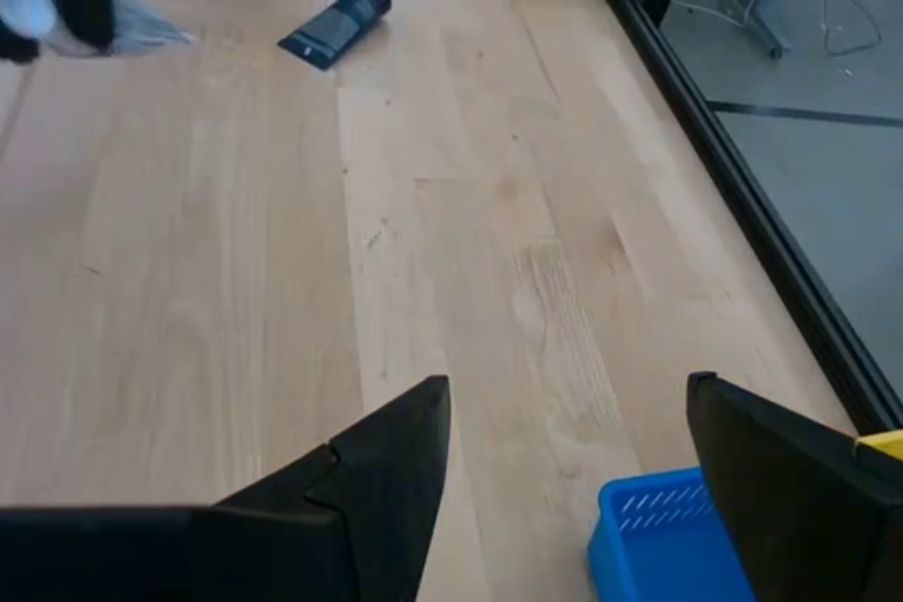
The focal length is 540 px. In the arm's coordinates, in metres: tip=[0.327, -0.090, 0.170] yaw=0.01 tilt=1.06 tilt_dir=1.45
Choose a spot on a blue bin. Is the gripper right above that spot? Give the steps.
Blue bin: at (659, 549)
Spot straight below the gripper: (451, 583)
Gap right in the picture ≈ 0.101 m
Gap up in the picture ≈ 0.019 m
Picture right, in the arm's axes = (cos(yaw), sin(yaw)) = (cos(0.01), sin(0.01)) = (1.000, 0.010)
Picture up, in the arm's axes = (-sin(yaw), cos(yaw)) = (-0.010, 1.000)
Move = gap right × picture right + gap up × picture up = 0.101 × (1.000, 0.010) + 0.019 × (-0.010, 1.000) = (0.101, 0.020) m
New position = tip + move = (0.327, -0.090) + (0.101, 0.020) = (0.428, -0.070) m
Length of the move = √(0.101² + 0.020²) = 0.103 m
Lined up (within 0.02 m)? 0.103 ≥ 0.02, so no
